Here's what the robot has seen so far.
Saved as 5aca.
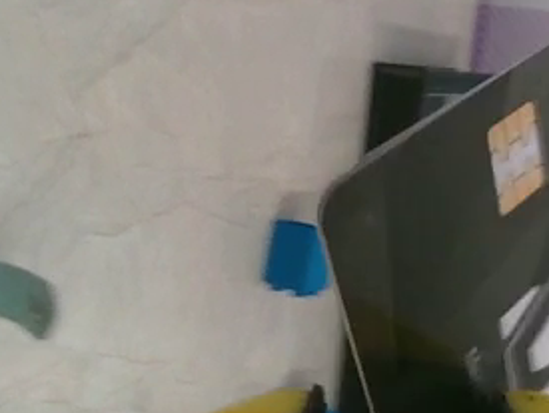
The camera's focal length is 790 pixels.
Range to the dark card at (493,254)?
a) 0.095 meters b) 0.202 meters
a)
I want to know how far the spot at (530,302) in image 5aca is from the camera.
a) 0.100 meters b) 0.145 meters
a)
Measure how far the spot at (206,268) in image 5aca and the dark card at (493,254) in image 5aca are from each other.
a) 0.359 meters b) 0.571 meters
a)
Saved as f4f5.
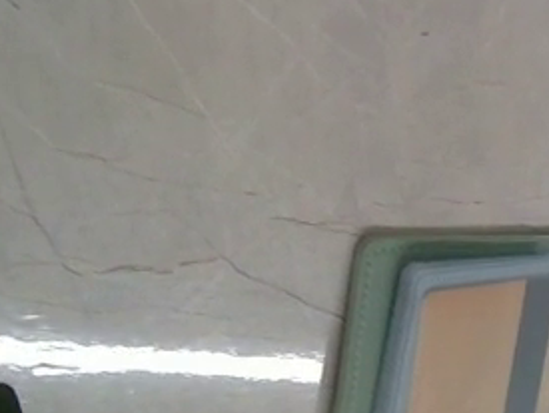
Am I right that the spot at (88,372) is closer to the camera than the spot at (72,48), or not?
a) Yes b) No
b)
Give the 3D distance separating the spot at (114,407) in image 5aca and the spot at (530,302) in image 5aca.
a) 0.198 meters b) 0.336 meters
b)
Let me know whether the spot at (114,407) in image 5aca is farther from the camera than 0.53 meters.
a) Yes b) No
b)
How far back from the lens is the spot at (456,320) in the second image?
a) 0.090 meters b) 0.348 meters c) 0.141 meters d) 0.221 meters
d)
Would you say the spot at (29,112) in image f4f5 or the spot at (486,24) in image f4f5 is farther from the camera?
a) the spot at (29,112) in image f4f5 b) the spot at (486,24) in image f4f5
b)
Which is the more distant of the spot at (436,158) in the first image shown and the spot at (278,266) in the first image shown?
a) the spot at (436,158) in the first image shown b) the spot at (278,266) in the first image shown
b)
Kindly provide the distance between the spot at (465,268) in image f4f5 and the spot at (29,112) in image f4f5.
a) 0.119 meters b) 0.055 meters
a)
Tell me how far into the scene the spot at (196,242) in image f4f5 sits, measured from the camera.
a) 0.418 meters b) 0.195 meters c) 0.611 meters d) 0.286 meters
b)
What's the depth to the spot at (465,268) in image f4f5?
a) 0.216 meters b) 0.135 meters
a)
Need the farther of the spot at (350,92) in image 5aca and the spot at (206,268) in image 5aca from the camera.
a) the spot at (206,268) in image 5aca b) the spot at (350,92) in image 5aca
b)
